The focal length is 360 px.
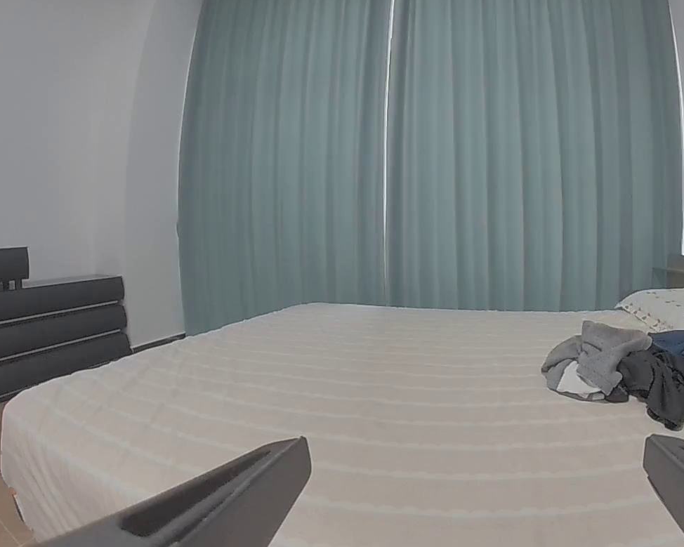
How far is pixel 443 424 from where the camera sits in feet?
1.948

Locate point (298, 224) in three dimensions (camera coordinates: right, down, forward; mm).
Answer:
(-274, -298, 2311)

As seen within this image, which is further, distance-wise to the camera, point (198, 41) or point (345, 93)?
point (198, 41)

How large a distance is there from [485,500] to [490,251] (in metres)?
1.619

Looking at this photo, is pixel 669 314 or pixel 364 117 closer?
pixel 669 314

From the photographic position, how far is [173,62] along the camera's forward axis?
252.0 centimetres

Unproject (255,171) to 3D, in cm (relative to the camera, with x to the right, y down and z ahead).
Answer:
(-58.5, -65.0, 242.4)

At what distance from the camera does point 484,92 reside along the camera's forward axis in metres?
1.755

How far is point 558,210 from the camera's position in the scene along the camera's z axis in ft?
5.405

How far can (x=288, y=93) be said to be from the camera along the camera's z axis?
228.4cm

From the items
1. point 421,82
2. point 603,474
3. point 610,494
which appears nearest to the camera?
point 610,494

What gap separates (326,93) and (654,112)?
1.935 meters

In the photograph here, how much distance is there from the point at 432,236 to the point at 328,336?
96.9 centimetres

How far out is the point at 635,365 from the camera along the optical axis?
0.545 metres

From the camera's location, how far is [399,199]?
6.618ft

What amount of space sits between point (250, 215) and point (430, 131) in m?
1.275

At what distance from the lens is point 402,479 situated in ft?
1.510

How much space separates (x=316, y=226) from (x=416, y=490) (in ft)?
6.316

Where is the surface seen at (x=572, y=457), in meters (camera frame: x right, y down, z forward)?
(0.315, 0.279, 0.423)

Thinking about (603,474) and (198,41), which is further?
(198,41)

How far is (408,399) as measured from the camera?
2.348ft

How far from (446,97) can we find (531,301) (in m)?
1.234

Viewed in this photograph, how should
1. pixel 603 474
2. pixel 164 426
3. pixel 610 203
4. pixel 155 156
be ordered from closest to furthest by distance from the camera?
pixel 603 474 < pixel 164 426 < pixel 610 203 < pixel 155 156
